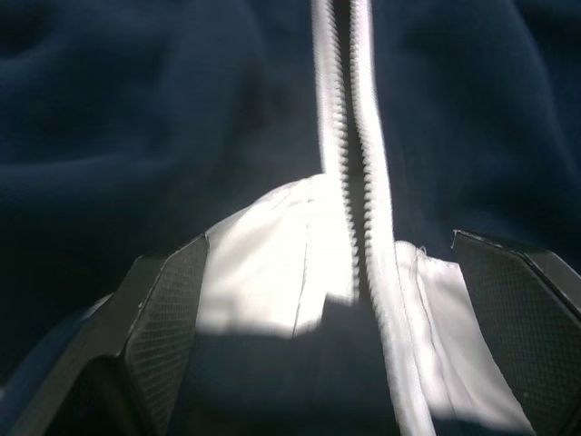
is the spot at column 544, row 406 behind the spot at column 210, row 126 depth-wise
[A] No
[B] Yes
[A]
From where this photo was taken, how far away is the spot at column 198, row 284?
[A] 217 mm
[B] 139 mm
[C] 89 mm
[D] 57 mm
[C]
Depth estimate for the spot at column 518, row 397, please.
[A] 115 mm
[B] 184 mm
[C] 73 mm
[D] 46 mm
[C]
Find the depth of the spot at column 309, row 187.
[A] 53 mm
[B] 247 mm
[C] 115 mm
[C]
